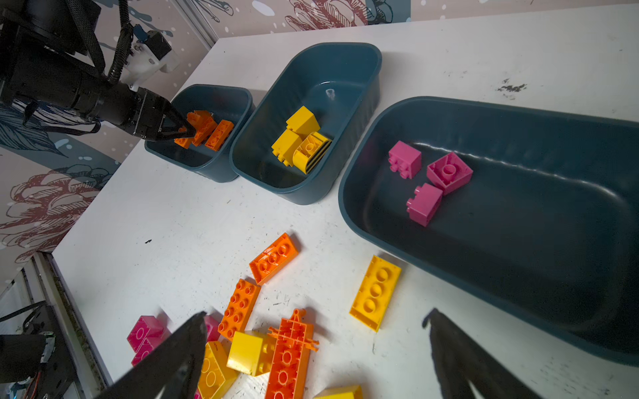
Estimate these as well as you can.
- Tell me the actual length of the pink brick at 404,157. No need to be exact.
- Approximately 4 cm.
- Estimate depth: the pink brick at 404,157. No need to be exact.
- Approximately 26 cm.
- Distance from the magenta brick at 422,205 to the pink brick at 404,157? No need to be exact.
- Approximately 6 cm.
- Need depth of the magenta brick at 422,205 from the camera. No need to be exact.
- Approximately 23 cm.
